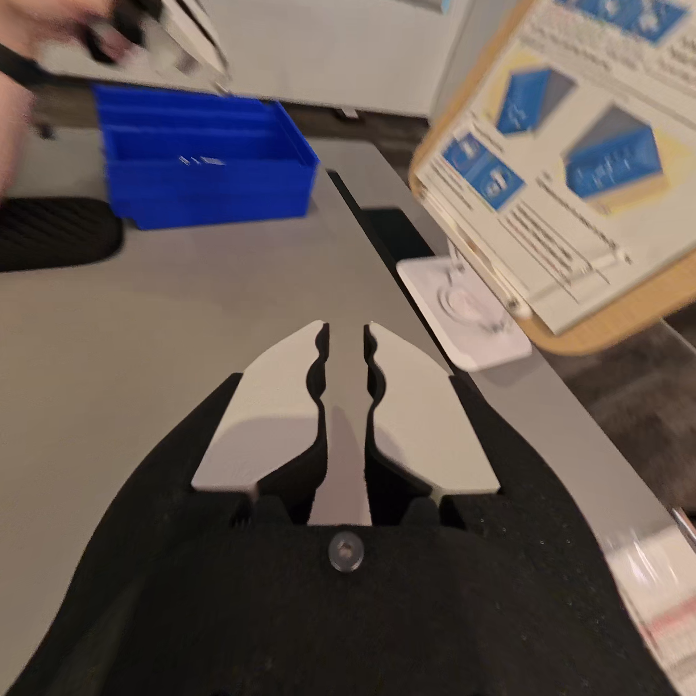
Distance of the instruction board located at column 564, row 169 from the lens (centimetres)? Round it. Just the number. 29
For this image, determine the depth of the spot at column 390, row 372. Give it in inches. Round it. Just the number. 4
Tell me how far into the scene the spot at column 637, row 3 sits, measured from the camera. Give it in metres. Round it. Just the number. 0.25
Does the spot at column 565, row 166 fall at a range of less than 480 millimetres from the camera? yes
